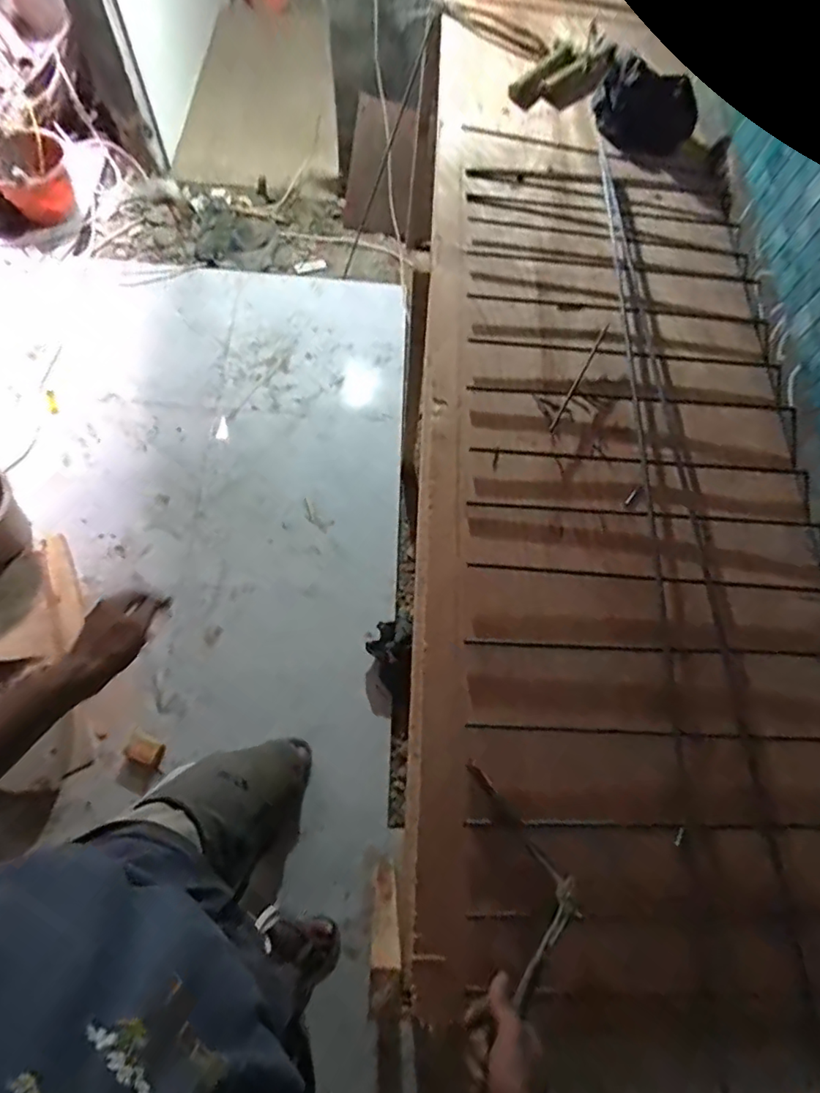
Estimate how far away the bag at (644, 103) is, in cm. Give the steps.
Edges: (596, 89), (693, 131)
Real span: about 24.8 cm
Span in pixels = sqrt((693 - 596)^2 + (131 - 89)^2) = 106 px
Focal length: about 550 px
Depth = focal length * real span / span in pixels = 550 * 24.8 / 106 = 128.7 cm
